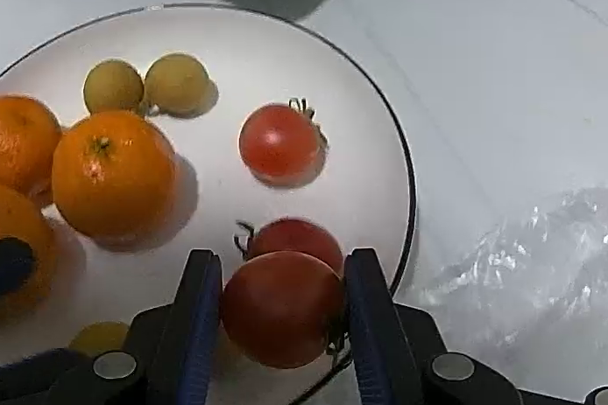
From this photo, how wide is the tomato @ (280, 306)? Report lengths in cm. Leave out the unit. 2.5
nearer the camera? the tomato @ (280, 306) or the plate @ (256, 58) tomato
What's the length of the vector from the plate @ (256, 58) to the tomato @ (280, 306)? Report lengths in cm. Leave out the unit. 12.7
